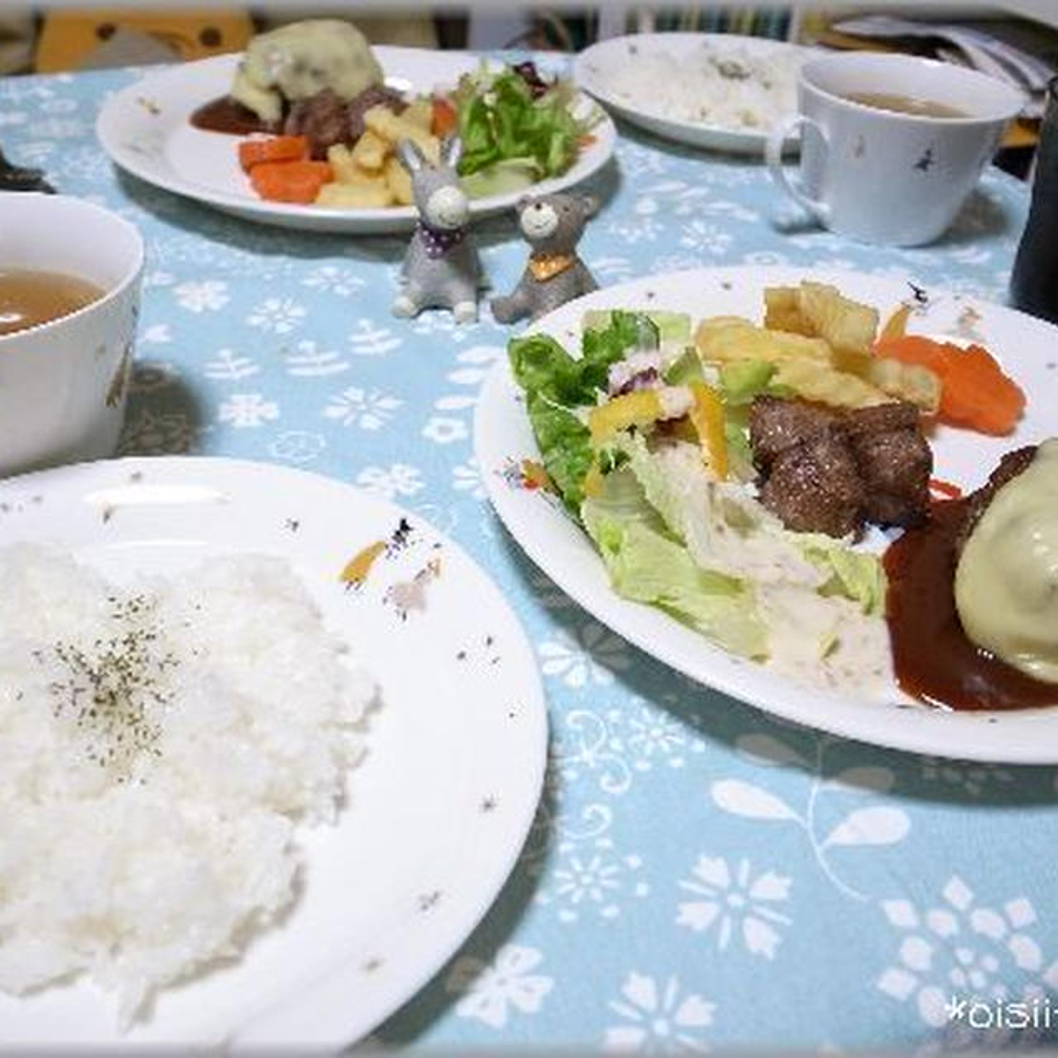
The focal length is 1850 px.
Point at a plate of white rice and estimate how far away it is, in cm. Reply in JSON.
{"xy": [696, 85], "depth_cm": 103.1}
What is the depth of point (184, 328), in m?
0.815
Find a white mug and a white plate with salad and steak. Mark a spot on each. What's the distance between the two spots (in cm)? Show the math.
White mug: pixel (891, 147), depth ~ 88.0 cm
White plate with salad and steak: pixel (349, 129), depth ~ 95.0 cm
Gap in the image plane ~ 26.5 cm
Depth gap = 95.0 - 88.0 = 7.0 cm
Distance = sqrt(gap in the image plane**2 + depth gap**2) = sqrt(26.5**2 + 7.0**2) = 27.4 cm
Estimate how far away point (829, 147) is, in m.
0.902
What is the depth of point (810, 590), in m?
0.681
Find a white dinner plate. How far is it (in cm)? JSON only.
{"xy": [215, 156], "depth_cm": 94.6}
